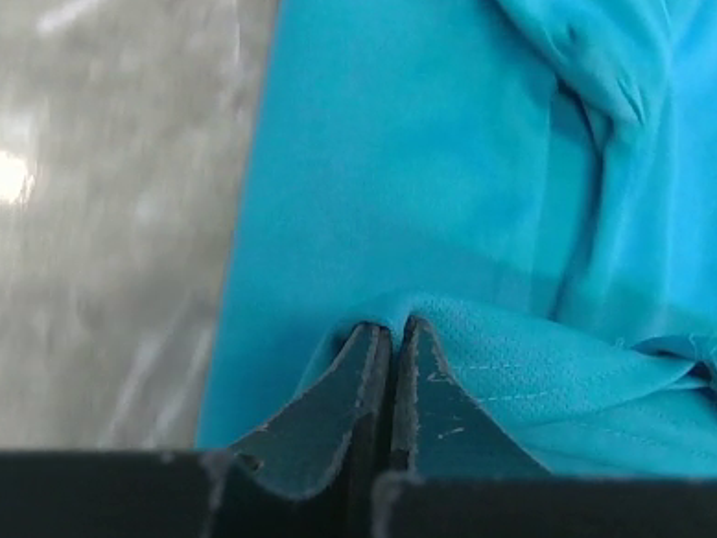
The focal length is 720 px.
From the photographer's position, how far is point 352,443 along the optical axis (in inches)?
3.28

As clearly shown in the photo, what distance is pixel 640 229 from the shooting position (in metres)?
0.258

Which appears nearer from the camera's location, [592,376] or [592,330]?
[592,376]

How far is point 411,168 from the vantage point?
0.227 m

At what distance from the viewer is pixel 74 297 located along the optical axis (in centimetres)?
19.4

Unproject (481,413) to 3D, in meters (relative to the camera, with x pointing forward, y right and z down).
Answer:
(0.093, 0.016, 0.019)

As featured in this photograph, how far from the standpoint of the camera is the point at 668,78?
0.251 m

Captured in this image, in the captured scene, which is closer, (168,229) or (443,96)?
(168,229)

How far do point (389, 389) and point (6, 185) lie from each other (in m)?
0.129

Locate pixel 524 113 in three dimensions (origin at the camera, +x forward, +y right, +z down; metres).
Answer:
(0.242, 0.057, -0.054)

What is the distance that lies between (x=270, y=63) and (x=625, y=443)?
0.152 m

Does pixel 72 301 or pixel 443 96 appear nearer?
pixel 72 301

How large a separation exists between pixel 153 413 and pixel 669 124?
0.203 meters

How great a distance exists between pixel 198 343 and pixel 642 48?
0.592ft

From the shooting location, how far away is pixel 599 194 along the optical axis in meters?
0.249

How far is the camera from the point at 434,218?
0.229 meters

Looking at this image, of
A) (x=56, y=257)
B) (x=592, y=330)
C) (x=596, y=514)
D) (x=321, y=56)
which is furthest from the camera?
(x=592, y=330)

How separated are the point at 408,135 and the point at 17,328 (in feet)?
0.400

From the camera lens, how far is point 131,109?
0.654 ft

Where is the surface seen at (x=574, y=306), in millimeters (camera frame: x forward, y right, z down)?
(243, 74, 13)

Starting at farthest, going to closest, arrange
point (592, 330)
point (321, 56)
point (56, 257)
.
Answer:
point (592, 330) → point (321, 56) → point (56, 257)

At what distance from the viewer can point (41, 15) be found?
0.623ft

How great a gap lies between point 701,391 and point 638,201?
0.253 ft
